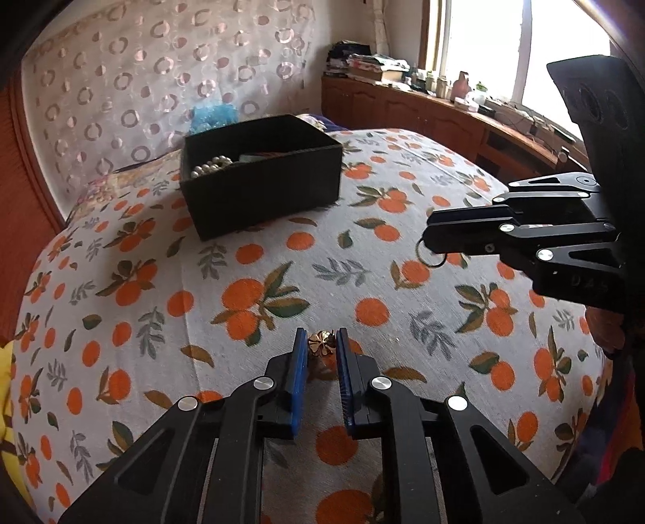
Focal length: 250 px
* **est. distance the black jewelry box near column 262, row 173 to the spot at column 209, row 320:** 10.7cm
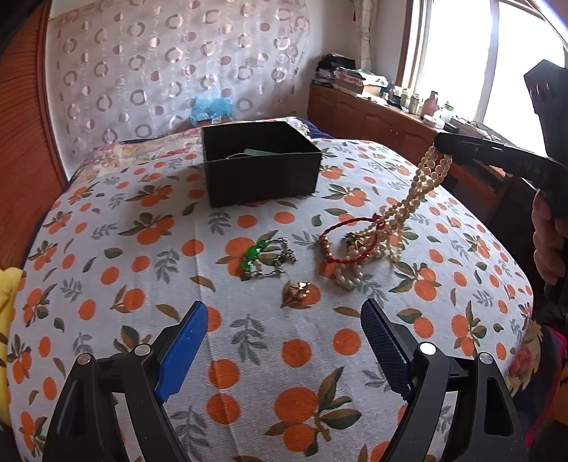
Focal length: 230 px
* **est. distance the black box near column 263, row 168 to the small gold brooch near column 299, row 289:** 12.8cm
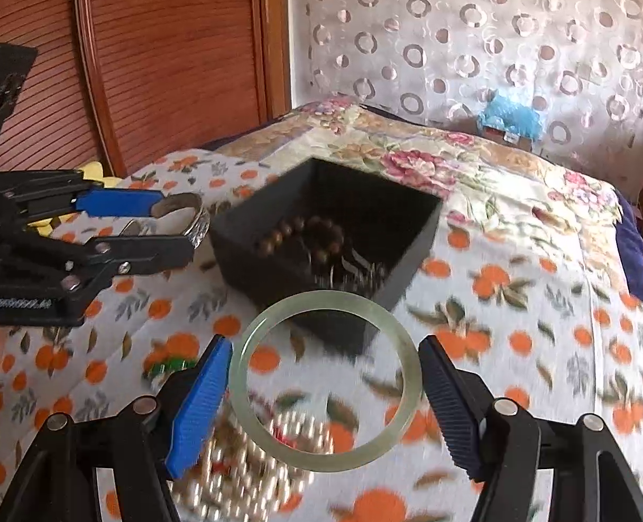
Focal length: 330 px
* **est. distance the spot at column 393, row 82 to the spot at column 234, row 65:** 114.8cm
